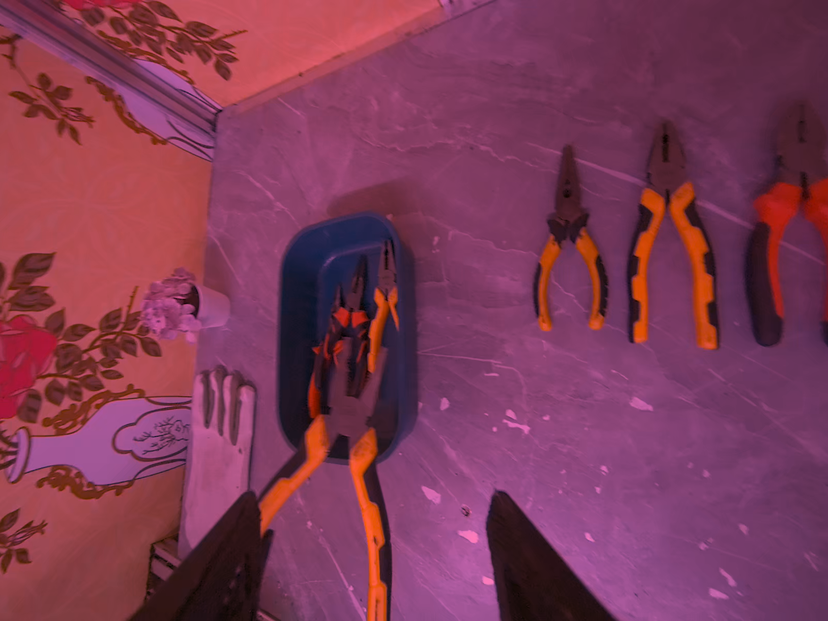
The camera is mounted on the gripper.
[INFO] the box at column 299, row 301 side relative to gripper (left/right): Left
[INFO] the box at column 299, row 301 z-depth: 0.442 m
